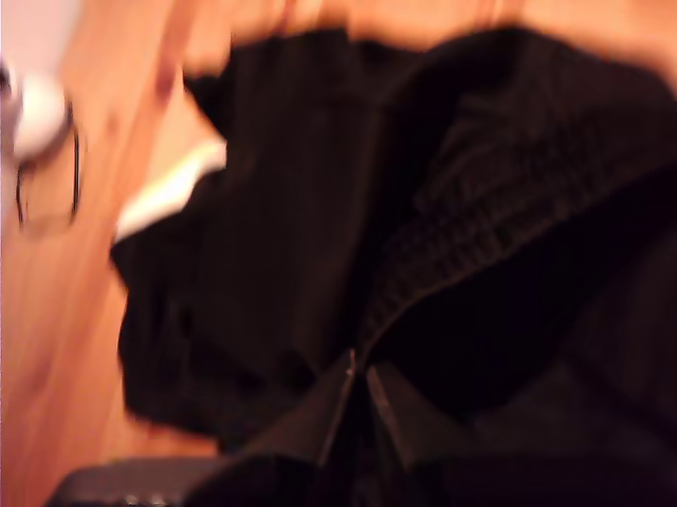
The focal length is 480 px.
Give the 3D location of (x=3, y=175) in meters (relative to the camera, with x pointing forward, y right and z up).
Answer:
(0.533, -0.385, 0.097)

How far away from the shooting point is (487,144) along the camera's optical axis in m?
0.212

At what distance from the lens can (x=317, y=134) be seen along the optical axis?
262 mm

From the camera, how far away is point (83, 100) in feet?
1.693

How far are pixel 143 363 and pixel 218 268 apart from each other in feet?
0.269

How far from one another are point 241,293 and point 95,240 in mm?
231

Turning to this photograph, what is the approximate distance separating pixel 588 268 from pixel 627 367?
38 mm

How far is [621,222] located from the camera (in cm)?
17.8

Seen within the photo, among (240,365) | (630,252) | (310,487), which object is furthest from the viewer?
(240,365)

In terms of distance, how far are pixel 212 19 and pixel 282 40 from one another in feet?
0.475

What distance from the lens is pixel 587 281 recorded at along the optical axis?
0.605 feet

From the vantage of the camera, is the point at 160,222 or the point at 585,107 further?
the point at 160,222

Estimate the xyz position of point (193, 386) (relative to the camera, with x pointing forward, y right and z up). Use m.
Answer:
(0.285, -0.094, -0.073)

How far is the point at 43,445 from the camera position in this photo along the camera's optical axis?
39.6cm

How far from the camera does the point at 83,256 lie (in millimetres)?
435

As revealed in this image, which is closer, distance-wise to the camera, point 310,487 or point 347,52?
point 310,487

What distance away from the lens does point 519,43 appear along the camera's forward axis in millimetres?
226

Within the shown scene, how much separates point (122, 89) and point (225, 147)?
0.751 feet

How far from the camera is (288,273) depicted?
24.9 centimetres

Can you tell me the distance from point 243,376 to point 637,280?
0.640 ft

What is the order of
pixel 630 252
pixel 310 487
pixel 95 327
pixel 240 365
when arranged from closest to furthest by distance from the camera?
pixel 310 487 → pixel 630 252 → pixel 240 365 → pixel 95 327

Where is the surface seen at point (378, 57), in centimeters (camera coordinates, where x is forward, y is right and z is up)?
(27.3, 1.6, 11.7)

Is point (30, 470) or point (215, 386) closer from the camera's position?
point (215, 386)
